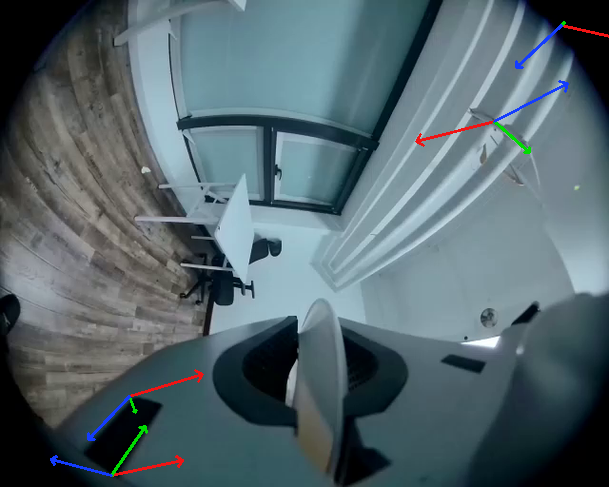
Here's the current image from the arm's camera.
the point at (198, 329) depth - 4.8 ft
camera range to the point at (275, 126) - 2.9 ft
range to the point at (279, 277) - 6.9 ft
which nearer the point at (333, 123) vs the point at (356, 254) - the point at (333, 123)
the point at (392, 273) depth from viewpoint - 8.0 ft
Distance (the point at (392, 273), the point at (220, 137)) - 10.4 ft
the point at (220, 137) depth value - 3.2 ft
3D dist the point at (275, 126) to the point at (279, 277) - 6.1 ft
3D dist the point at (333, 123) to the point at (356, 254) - 4.9 ft
